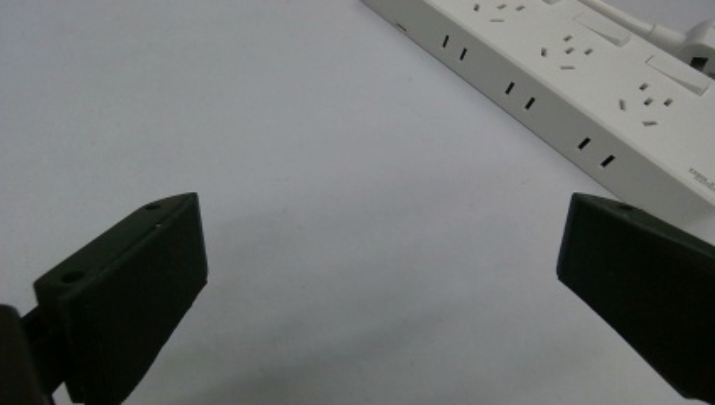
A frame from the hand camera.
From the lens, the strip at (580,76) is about 17.6 cm away.
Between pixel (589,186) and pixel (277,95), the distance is 15.4 cm.
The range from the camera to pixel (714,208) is 14.4 cm.
